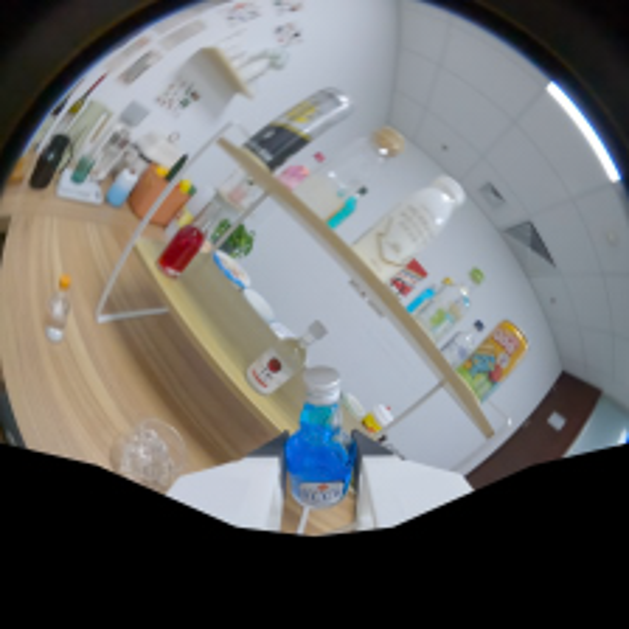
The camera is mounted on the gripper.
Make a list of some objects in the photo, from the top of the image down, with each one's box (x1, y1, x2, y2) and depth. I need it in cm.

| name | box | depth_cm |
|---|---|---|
| black and silver bottle | [244, 87, 354, 171] | 21.8 |
| wooden shelf | [219, 138, 494, 438] | 20.5 |
| white bottle | [354, 177, 466, 281] | 21.1 |
| red liquid bottle | [157, 208, 213, 278] | 25.0 |
| green plant | [211, 219, 256, 258] | 140.3 |
| white bottle | [247, 320, 326, 396] | 24.4 |
| white bottle | [441, 320, 483, 368] | 30.9 |
| orange snack canister | [458, 320, 528, 402] | 20.2 |
| clear glass cup | [110, 418, 185, 494] | 18.4 |

